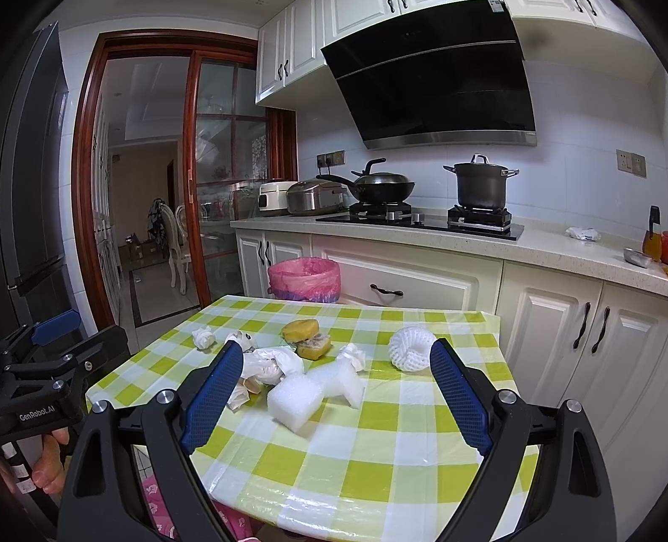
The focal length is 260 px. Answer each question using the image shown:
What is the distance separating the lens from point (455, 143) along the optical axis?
1.06 m

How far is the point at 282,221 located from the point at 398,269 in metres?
0.64

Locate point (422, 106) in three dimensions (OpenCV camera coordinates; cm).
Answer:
(39.2, -73.9, 95.1)

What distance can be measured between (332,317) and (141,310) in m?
2.55

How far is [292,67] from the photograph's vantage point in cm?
118.4

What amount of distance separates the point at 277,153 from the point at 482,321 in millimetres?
1831

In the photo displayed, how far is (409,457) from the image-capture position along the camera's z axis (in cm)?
26.1

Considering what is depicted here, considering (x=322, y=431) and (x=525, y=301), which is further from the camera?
(x=525, y=301)

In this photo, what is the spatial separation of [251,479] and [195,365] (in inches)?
11.75

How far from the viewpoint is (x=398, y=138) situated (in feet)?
3.84

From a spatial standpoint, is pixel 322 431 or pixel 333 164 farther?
pixel 333 164

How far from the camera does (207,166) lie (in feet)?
5.04

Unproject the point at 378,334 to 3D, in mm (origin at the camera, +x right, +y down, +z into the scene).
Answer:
(101, 144, 572)

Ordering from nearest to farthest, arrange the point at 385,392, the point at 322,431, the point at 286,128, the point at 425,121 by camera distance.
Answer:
1. the point at 322,431
2. the point at 385,392
3. the point at 425,121
4. the point at 286,128

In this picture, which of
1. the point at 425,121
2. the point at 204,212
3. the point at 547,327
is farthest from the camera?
the point at 204,212

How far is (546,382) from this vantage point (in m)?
0.51

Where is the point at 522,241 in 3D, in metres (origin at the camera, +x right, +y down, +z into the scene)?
(0.510, -0.083, 0.566)

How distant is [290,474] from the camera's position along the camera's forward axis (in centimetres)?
24.7

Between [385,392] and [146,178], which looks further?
[146,178]

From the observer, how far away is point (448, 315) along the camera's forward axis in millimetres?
633

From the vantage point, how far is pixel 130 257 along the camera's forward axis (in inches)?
169.83

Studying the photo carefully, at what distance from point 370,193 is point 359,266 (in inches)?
13.27

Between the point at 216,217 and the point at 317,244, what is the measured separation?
1.01 metres
